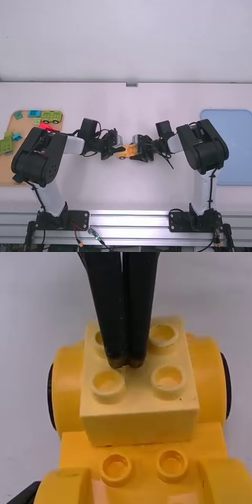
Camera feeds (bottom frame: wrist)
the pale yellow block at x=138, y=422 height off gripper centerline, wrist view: 25 mm up.
